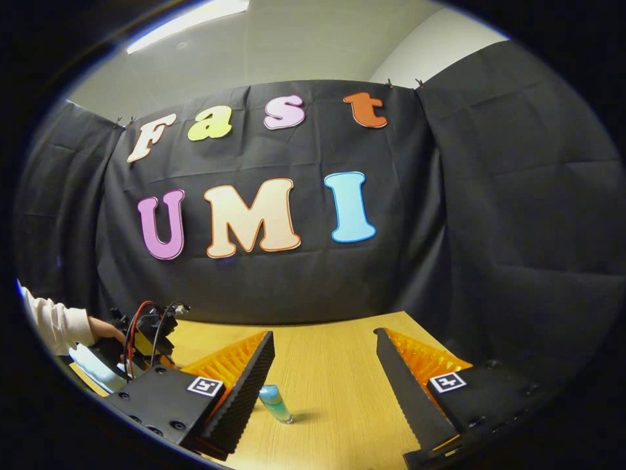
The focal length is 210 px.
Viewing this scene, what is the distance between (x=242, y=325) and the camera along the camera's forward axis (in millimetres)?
773

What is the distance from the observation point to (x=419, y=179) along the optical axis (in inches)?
33.31

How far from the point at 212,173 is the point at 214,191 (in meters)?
0.109

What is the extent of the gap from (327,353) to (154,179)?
1122 mm

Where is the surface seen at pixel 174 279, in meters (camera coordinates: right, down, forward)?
(-0.604, 0.208, 0.750)

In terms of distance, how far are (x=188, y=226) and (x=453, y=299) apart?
1.203m

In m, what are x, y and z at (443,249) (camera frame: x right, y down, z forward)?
(0.577, 0.067, 0.807)

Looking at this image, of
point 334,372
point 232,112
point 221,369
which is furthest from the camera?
point 232,112

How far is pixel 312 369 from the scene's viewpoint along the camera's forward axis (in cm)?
46.5

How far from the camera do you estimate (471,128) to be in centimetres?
59.7

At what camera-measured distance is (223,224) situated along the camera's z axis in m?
0.761

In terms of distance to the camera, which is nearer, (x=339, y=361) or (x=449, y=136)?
(x=339, y=361)

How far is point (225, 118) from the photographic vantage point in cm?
85.8

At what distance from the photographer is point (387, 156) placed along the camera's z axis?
85.8 cm

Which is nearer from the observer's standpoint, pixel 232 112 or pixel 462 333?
pixel 462 333

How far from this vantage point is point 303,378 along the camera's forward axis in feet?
1.396

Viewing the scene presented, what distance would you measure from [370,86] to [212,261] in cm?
136.7

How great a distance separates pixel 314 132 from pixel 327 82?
0.486 metres

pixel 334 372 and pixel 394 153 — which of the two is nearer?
pixel 334 372

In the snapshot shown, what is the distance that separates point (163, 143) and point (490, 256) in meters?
1.644

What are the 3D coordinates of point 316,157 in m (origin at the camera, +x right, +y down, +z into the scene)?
(0.012, -0.374, 0.843)

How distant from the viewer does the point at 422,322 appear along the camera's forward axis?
0.778m

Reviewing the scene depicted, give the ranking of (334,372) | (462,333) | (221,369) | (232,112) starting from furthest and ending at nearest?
(232,112) → (462,333) → (334,372) → (221,369)
